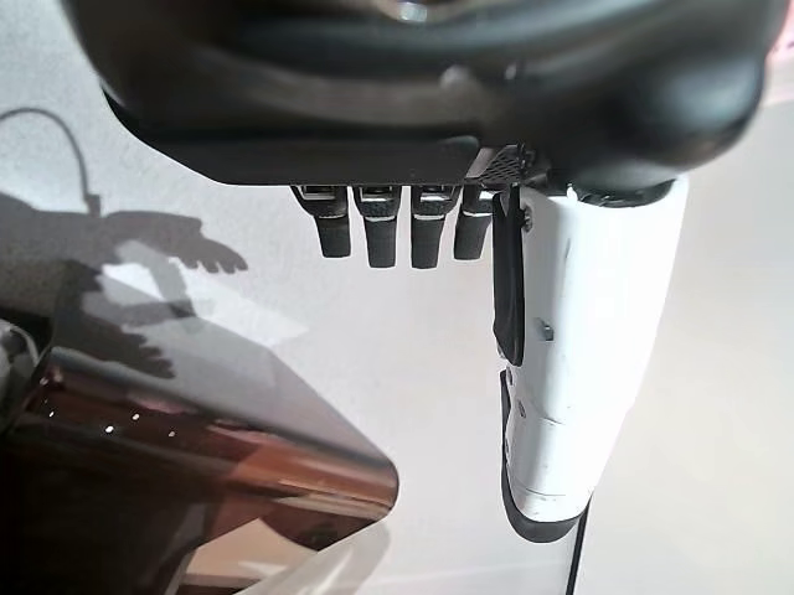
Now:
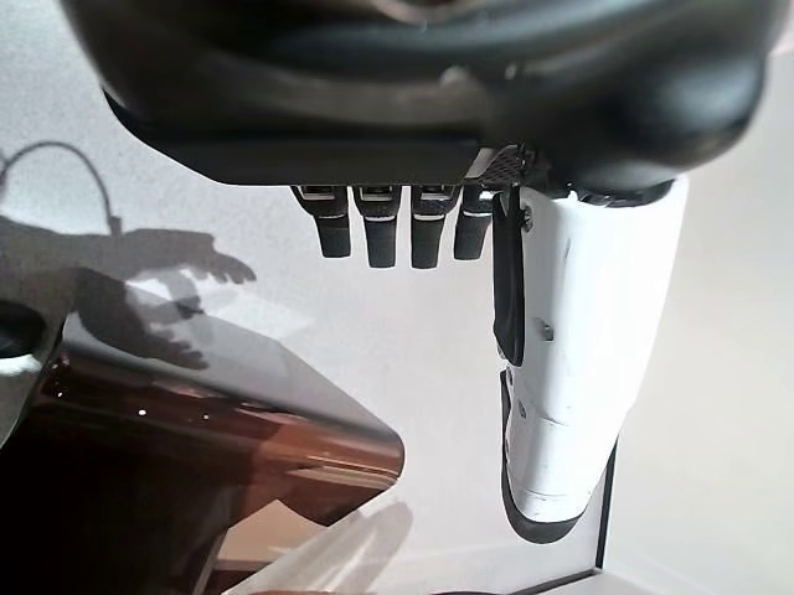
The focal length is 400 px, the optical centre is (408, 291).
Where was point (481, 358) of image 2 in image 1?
[471, 380]
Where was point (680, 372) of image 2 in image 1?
[662, 407]
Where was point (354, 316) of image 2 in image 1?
[348, 329]
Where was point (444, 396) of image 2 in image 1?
[431, 416]
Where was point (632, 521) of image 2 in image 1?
[605, 553]
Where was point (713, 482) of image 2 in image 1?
[689, 520]
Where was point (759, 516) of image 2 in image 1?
[732, 557]
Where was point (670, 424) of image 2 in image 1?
[649, 458]
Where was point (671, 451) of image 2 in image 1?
[649, 486]
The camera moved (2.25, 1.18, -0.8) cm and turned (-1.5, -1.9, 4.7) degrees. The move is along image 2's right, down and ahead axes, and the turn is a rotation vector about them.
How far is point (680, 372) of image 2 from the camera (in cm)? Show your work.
Match in image 1: (662, 407)
Lens distortion: small
Corrected for the turn = (662, 407) rotated by (1.5, 1.9, -4.7) degrees = (688, 376)
Parallax in x = 688 - 680 = 8 px, too small to triangulate
Depth by eye ~ 139.1 cm
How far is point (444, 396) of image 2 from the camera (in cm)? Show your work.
Match in image 1: (431, 416)
Lens distortion: small
Corrected for the turn = (431, 416) rotated by (1.5, 1.9, -4.7) degrees = (454, 402)
Parallax in x = 454 - 444 = 10 px
Pixels from centre = 454 - 408 = 46 px
Depth = (focal length * move right - pixels from centre * move ahead) / parallax = (400 * 2.25 - 46 * (-0.8)) / 10 = (900 - (-36.8)) / 10 = 936.8 / 10 = 93.7 cm
